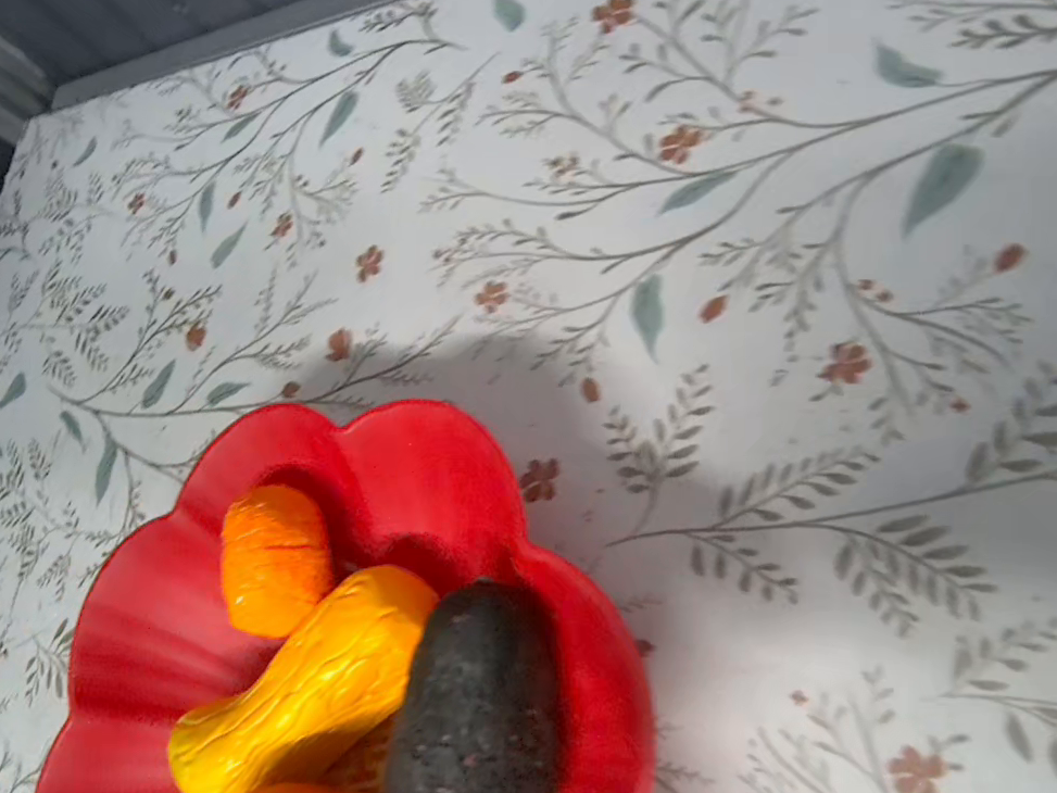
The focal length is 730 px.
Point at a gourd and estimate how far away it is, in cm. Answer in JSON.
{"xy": [274, 733], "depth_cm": 25.2}
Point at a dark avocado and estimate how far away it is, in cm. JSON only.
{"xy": [476, 729], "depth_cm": 20.9}
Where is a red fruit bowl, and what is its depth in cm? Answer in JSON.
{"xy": [411, 480], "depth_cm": 26.4}
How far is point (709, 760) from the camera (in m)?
0.223
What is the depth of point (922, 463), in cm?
21.4
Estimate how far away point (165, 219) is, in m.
0.445
